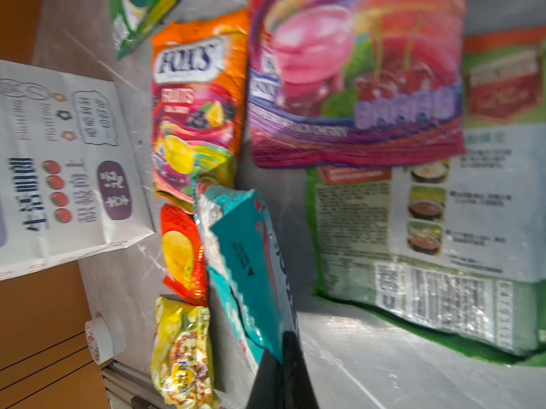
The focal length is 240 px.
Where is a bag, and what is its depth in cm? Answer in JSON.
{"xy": [355, 79], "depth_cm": 11.3}
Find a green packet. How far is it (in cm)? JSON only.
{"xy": [431, 241], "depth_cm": 12.2}
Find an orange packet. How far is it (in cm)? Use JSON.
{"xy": [200, 51], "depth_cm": 19.0}
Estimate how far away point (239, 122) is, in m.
0.189
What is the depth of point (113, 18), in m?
0.258
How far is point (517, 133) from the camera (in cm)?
9.8
